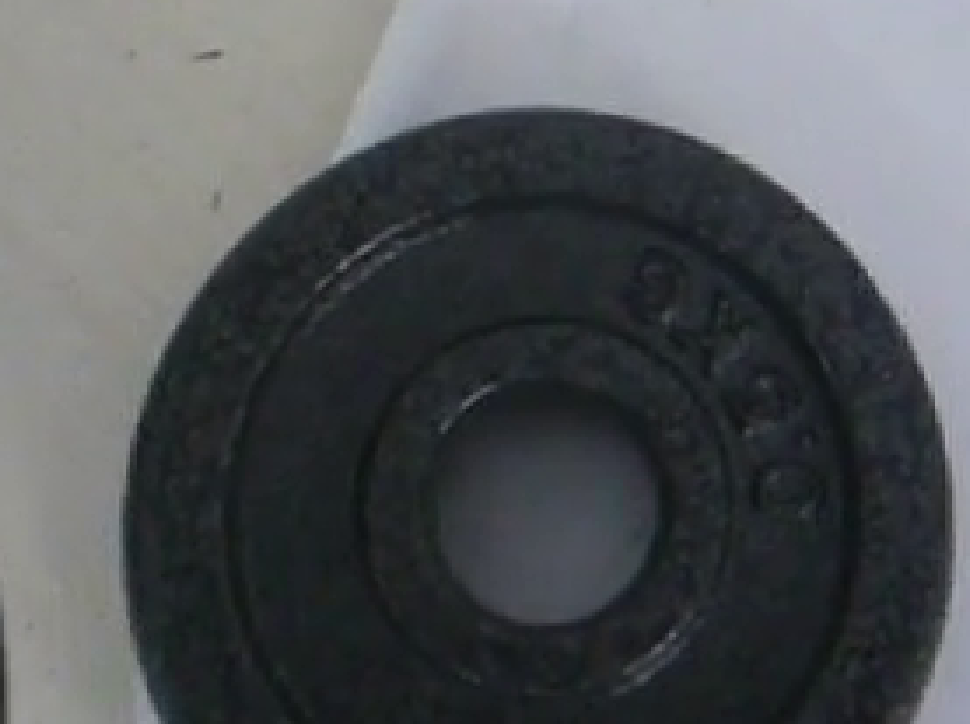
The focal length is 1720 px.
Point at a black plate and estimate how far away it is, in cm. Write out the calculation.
Pixel: (285, 575)
Edges: (131, 484), (949, 580)
Apparent size = √((949 − 131)² + (580 − 484)²) = 824 px
Physical size ≈ 8.9 cm
Distance from the camera = focal length × physical size ÷ apparent size = 1720 × 8.9 ÷ 824 = 18.6 cm
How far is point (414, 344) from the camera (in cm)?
19.3
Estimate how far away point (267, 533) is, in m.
0.188
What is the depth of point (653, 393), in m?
0.192
